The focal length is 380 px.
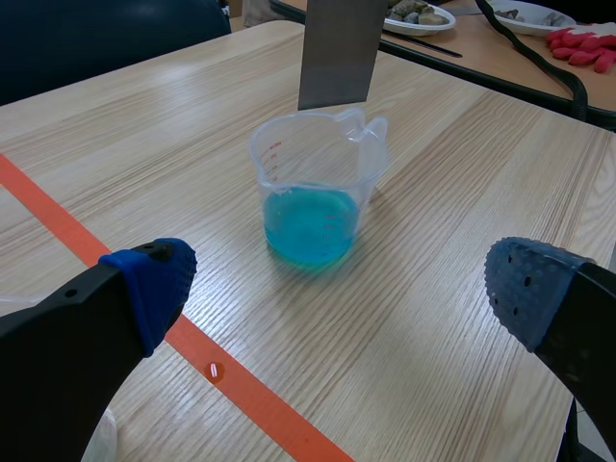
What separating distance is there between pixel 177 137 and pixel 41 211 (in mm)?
149

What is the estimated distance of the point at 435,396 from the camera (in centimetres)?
23.3

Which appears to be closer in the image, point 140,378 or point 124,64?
point 140,378

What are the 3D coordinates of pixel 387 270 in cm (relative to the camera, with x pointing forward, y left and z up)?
(29.9, -6.0, -2.5)

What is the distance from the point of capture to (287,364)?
24.1 centimetres

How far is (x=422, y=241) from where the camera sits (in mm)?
324

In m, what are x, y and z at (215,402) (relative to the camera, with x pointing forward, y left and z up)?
(0.222, 0.056, -0.097)

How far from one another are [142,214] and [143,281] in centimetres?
25.6

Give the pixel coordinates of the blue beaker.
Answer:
(315, 188)

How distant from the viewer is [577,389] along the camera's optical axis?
81 mm

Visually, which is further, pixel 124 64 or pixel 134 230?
pixel 124 64

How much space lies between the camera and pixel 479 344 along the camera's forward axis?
0.260m

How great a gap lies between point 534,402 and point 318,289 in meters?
0.157

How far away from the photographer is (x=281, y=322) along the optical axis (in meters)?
0.261

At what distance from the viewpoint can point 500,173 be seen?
1.316ft

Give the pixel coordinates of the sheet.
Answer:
(338,54)

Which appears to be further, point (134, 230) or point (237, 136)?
point (237, 136)

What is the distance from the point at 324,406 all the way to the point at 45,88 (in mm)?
512

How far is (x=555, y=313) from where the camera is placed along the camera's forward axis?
0.276 feet
